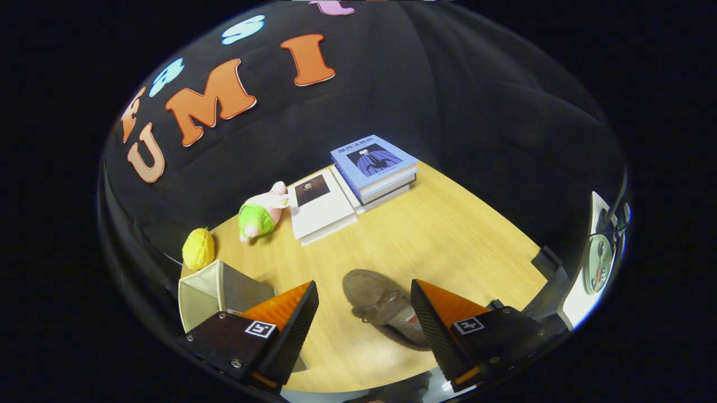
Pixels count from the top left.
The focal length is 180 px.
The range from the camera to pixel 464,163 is 0.810 meters.
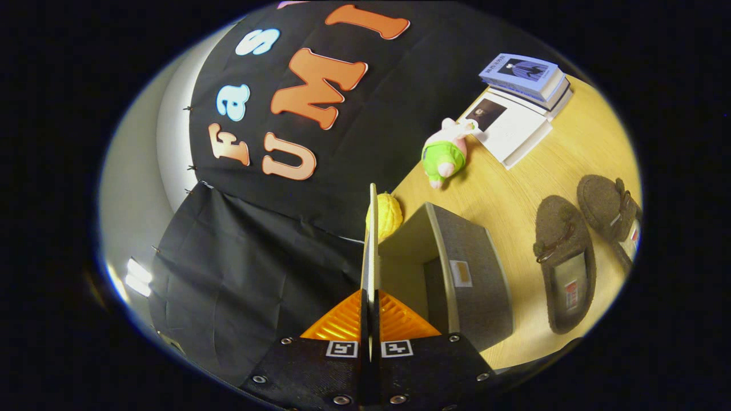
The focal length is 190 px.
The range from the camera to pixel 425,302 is 0.368 meters.
